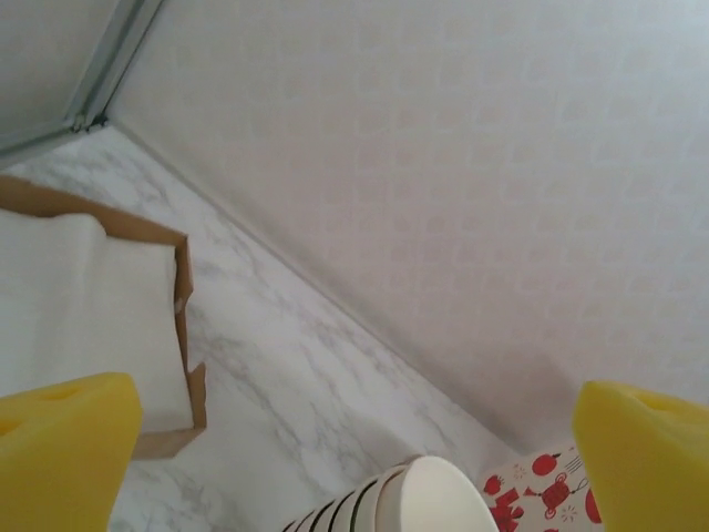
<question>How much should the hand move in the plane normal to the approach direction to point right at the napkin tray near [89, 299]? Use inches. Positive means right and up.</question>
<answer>(-8.8, -5.1)</answer>
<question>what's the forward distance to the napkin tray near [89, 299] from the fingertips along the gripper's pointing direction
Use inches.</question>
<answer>8.8</answer>
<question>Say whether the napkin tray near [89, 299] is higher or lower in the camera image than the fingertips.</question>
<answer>higher</answer>
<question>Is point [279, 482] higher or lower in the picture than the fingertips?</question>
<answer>lower</answer>
